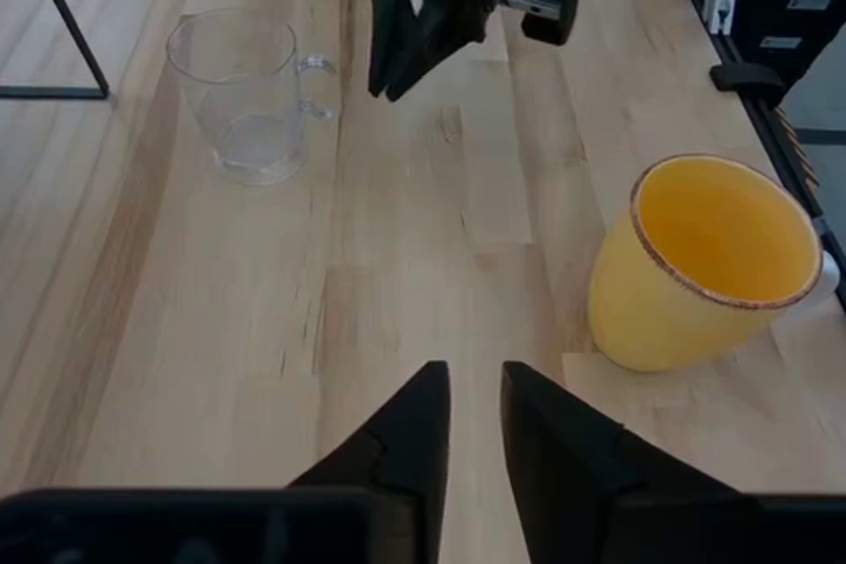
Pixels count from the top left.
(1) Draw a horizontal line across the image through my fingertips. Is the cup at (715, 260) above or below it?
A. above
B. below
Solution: A
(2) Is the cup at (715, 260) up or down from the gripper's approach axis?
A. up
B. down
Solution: B
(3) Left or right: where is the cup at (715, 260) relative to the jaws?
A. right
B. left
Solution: A
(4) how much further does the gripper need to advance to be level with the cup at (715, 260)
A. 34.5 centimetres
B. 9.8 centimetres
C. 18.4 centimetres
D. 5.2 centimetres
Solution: C
